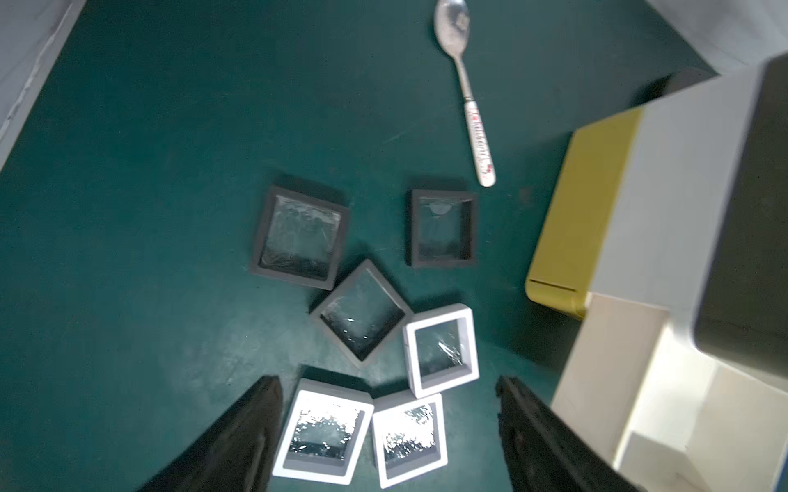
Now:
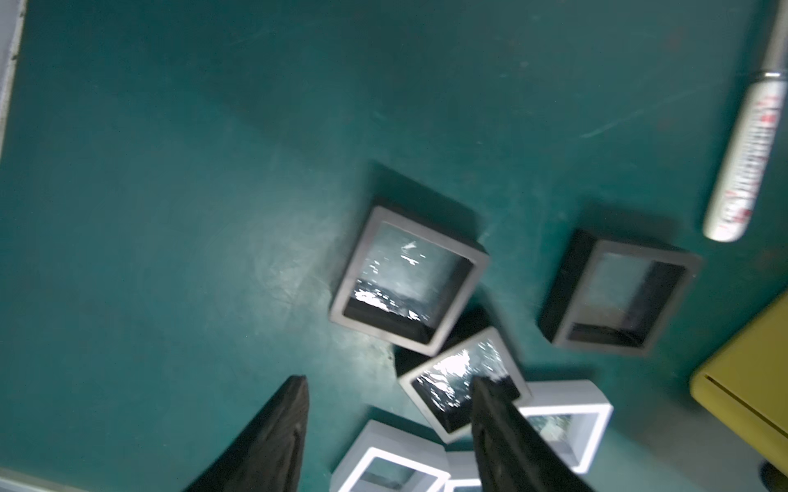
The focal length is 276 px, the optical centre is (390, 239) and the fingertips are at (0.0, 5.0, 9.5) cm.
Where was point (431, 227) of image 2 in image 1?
[310, 196]
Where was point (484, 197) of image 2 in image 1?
[344, 180]
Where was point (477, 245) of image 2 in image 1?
[342, 206]
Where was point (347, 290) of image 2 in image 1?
[256, 246]
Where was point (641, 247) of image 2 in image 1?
[439, 191]
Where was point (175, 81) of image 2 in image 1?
[128, 135]
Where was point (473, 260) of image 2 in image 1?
[341, 213]
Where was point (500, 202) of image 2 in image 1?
[355, 182]
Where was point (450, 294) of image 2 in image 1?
[333, 241]
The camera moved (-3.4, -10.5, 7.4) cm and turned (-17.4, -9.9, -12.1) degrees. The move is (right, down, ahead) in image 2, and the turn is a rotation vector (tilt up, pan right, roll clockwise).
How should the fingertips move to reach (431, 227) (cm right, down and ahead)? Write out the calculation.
Match in image 1: (310, 196)
Lens distortion: small
Corrected for the turn = (310, 196) rotated by (17.4, 9.9, 12.1) degrees = (375, 94)
Parallax in y = 94 - 227 = -133 px
Pixels from centre = 94 - 239 = -145 px
Depth = (focal length × move down - pixels from centre × move ahead) / parallax = (276 × (-10.5) - (-145) × 7.4) / (-133) = (-2898 - (-1073)) / (-133) = -1825 / (-133) = 13.7 cm
Right of the camera = (x - centre x) × depth / focal length = (431 - 390) × 13.7 / 276 = 2.0 cm
Down from the camera = (y - centre y) × depth / focal length = (227 - 239) × 13.7 / 276 = -0.6 cm
From the fingertips = (right, down, depth) - fingertips = (2.0, -0.6, 13.7) - (0.0, 5.0, 9.5) = (2.0, -5.6, 4.2) cm
If I closed now, would that point be between the fingertips? no
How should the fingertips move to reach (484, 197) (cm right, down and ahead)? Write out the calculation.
Match in image 1: (344, 180)
Lens distortion: small
Corrected for the turn = (344, 180) rotated by (17.4, 9.9, 12.1) degrees = (414, 80)
Parallax in y = 80 - 197 = -117 px
Pixels from centre = 80 - 239 = -159 px
Depth = (focal length × move down - pixels from centre × move ahead) / parallax = (276 × (-10.5) - (-159) × 7.4) / (-117) = (-2898 - (-1176.6)) / (-117) = -1721.4 / (-117) = 14.7 cm
Right of the camera = (x - centre x) × depth / focal length = (484 - 390) × 14.7 / 276 = 5.0 cm
Down from the camera = (y - centre y) × depth / focal length = (197 - 239) × 14.7 / 276 = -2.2 cm
From the fingertips = (right, down, depth) - fingertips = (5.0, -2.2, 14.7) - (0.0, 5.0, 9.5) = (5.0, -7.2, 5.2) cm
If I closed now, would that point be between the fingertips? no
